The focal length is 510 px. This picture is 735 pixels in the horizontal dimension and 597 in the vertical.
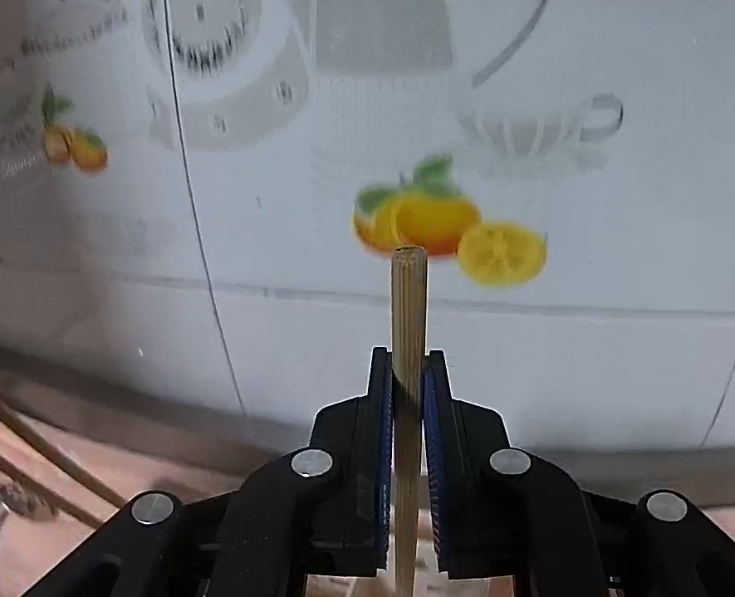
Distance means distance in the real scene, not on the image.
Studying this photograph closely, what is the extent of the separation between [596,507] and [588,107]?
0.624 feet

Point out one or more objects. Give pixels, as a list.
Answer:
- chopstick (407,320)

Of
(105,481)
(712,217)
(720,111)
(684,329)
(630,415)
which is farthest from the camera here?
(105,481)

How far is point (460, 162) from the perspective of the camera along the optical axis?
0.772ft

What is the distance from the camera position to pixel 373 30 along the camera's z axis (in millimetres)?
211

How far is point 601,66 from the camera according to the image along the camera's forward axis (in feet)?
0.634

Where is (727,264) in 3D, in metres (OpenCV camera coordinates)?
(0.192, -0.013, 0.224)

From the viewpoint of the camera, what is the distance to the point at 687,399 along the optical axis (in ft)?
0.904

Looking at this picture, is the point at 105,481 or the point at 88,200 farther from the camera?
the point at 105,481

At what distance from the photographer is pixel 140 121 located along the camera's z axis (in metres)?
0.266

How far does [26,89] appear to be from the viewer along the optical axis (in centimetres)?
27.5

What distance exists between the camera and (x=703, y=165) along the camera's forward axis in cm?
20.3

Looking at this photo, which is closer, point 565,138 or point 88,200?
point 565,138

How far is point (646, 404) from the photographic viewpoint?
285mm

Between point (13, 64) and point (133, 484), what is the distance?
0.351 m

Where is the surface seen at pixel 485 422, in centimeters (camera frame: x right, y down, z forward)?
(2.3, 2.5, 9.7)

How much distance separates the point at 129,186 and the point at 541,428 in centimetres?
30.4

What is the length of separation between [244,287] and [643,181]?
23.4 centimetres
